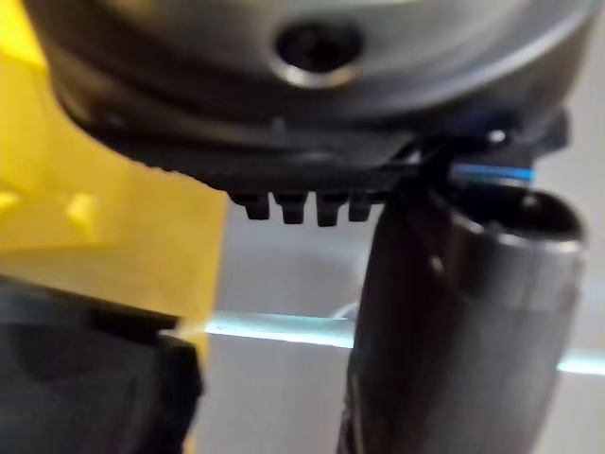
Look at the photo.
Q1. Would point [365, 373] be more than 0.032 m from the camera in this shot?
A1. yes

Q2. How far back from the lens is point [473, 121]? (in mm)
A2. Close to 49 mm.

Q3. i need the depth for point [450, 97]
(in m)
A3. Approximately 0.044 m.

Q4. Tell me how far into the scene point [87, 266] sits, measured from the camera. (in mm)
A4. Its depth is about 136 mm.

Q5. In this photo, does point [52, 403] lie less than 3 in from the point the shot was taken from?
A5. no

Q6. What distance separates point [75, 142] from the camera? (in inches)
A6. 4.9 in or so.

